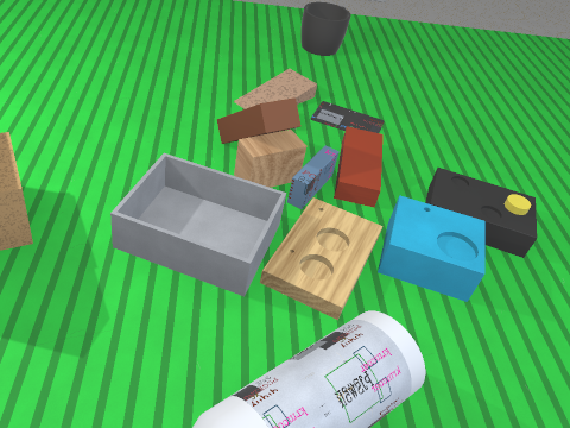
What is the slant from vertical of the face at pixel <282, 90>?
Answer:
about 79°
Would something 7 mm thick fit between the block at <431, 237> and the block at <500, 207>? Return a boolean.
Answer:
true
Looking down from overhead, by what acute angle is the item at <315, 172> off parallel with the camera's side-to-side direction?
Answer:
about 61°
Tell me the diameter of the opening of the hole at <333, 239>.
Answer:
about 31 mm
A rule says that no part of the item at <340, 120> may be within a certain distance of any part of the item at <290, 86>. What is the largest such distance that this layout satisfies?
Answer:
about 14 mm
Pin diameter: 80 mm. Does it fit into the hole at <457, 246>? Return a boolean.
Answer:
false
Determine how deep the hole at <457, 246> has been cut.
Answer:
about 5 mm
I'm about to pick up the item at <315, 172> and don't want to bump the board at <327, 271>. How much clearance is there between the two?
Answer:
about 7 mm
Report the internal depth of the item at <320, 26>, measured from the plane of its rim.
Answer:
about 53 mm
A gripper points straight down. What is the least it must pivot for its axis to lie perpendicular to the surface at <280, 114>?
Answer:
about 51°
